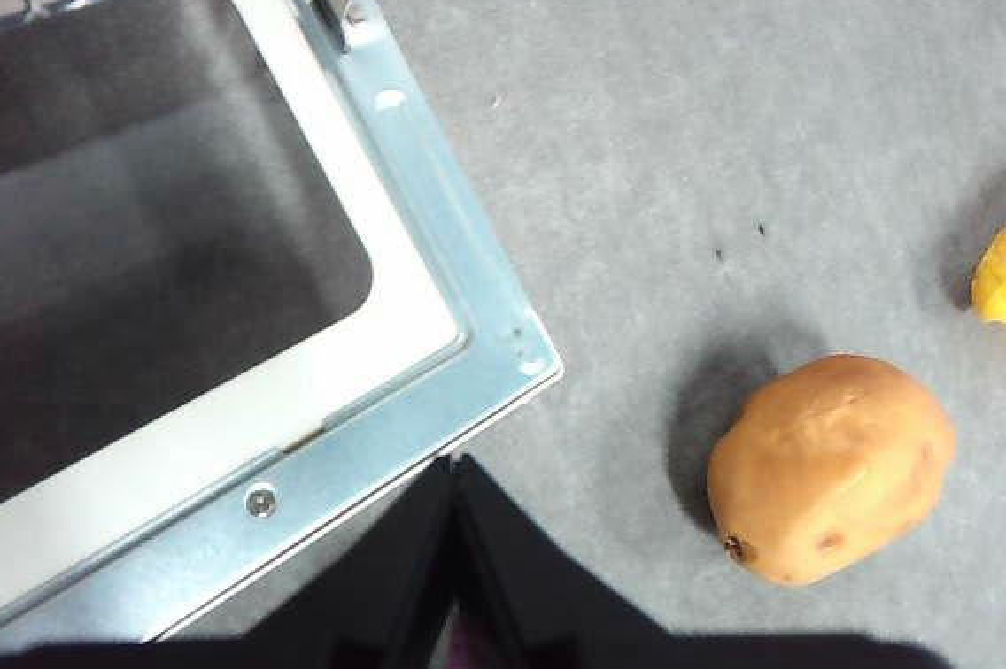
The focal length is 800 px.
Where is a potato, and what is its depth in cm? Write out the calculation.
Location: (831, 464)
Edges: (717, 519), (942, 407)
Span in the image = √((942 - 717)² + (519 - 407)²) = 251 px
True span ≈ 8.6 cm
Depth = focal length · true span / span in the image = 800 · 8.6 / 251 = 27.4 cm
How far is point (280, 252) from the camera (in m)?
0.237
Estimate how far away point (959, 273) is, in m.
0.369
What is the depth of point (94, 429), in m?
0.212
